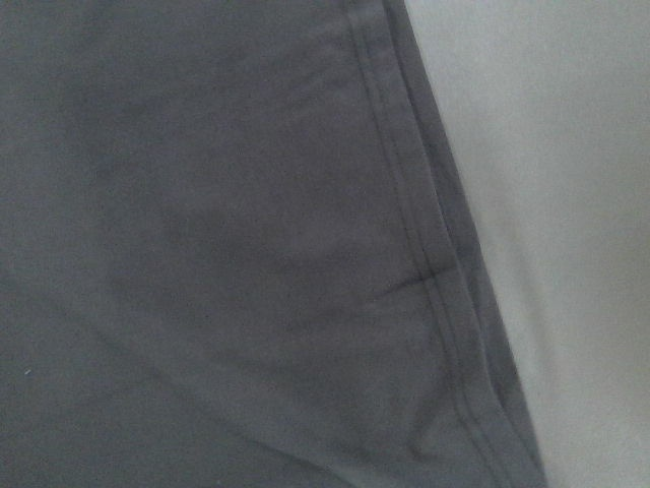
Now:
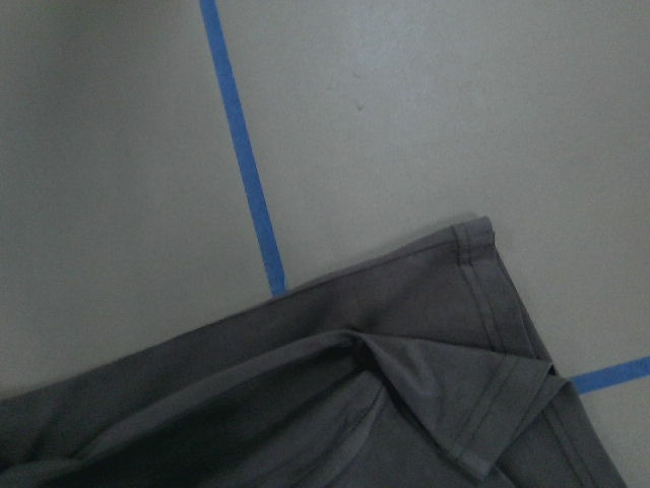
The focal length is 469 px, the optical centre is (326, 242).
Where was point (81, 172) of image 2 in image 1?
out of view
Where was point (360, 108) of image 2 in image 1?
out of view
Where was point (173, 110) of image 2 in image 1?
out of view
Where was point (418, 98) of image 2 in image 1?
out of view
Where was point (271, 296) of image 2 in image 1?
out of view
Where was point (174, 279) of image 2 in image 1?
out of view
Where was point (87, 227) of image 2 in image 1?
out of view
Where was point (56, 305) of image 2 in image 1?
out of view
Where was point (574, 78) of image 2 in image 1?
out of view
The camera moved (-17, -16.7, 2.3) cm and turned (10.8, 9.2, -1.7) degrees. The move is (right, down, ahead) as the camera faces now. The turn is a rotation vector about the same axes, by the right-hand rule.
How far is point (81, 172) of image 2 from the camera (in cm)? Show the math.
In image 1: out of view, so can't triangulate
Depth by eye ~ 27.6 cm
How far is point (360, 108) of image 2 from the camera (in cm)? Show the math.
In image 1: out of view, so can't triangulate
Depth by eye ~ 28.2 cm
